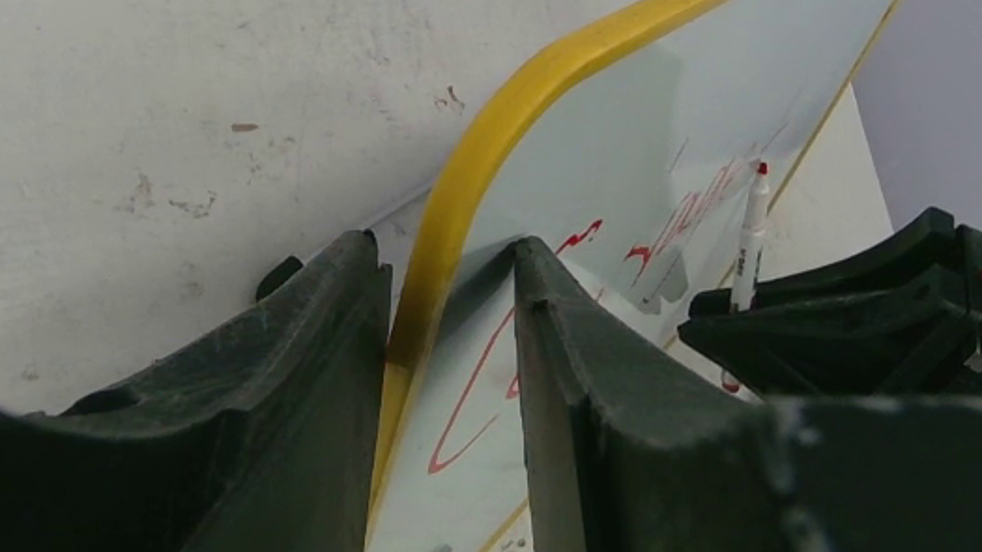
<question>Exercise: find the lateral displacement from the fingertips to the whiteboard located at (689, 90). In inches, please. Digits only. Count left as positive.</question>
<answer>-2.1</answer>
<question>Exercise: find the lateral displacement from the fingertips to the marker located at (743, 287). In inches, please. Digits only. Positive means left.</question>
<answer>-5.1</answer>
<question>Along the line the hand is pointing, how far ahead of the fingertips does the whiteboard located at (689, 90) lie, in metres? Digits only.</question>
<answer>0.045</answer>
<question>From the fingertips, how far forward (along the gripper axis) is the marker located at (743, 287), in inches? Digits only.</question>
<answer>4.4</answer>
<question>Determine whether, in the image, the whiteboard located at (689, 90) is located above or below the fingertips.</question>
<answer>above</answer>
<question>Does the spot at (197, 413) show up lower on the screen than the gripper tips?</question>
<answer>yes</answer>
